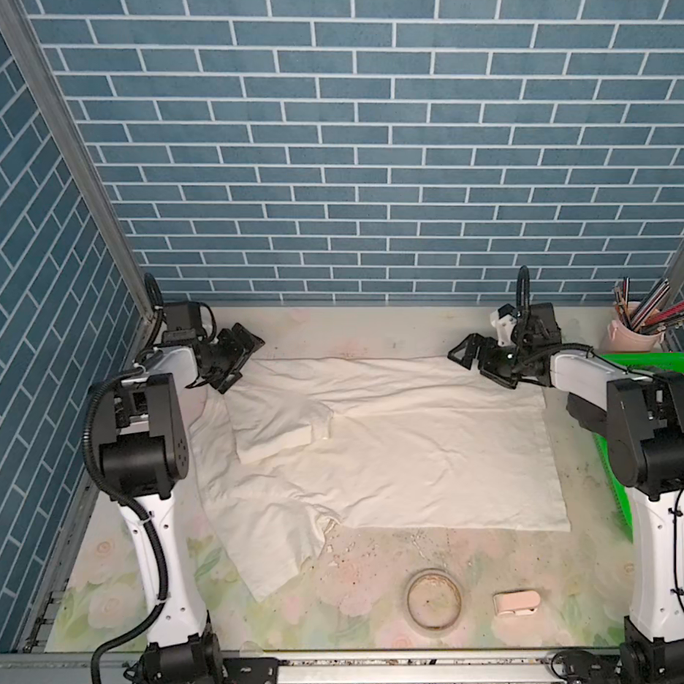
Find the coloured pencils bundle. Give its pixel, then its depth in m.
(651, 310), 1.071 m
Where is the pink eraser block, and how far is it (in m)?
(506, 602), 0.808 m
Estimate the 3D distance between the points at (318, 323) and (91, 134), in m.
0.555
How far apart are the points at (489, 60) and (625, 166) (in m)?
0.340
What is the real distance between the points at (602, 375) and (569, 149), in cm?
49.3
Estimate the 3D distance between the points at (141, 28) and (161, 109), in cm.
12.6
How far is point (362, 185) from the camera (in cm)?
103.2
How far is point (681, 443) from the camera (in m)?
0.619
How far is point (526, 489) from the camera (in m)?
0.943
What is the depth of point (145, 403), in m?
0.618
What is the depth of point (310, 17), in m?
0.811
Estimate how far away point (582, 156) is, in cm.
99.1
